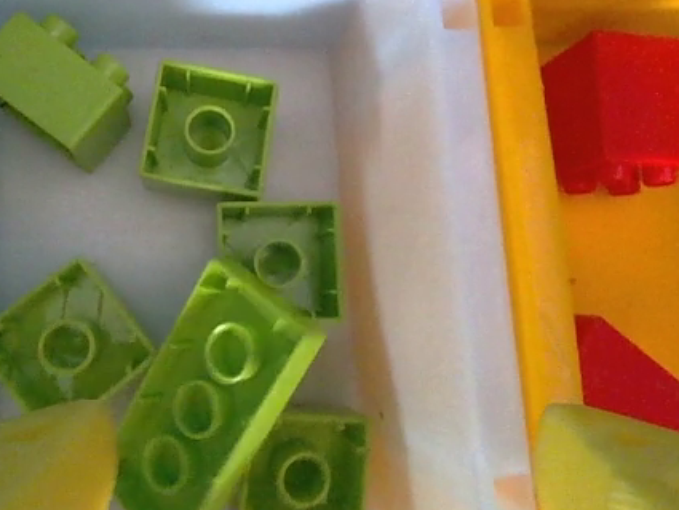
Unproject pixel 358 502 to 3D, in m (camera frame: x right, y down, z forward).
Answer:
(0.005, 0.061, 0.159)

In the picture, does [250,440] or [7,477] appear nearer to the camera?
[7,477]

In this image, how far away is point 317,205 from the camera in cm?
16.0

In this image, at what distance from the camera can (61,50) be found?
14.1 centimetres

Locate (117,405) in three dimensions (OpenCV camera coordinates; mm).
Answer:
(-54, 36, 151)

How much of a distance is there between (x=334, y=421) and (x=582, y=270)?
9.7 cm

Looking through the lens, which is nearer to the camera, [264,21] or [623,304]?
[264,21]

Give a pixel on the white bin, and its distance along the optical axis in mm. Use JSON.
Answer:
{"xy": [419, 16], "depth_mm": 118}

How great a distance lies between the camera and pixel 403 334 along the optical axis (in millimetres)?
141

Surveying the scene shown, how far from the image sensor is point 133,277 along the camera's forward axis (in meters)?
0.173

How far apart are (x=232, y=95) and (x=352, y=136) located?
1.35 inches

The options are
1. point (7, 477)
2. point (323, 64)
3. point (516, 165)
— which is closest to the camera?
point (7, 477)

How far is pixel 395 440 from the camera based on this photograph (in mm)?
154

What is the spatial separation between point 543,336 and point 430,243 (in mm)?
27

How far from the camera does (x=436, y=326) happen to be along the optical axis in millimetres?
122

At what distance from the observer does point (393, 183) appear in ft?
0.460

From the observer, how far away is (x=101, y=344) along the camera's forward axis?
150 millimetres

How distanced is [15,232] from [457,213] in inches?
4.81
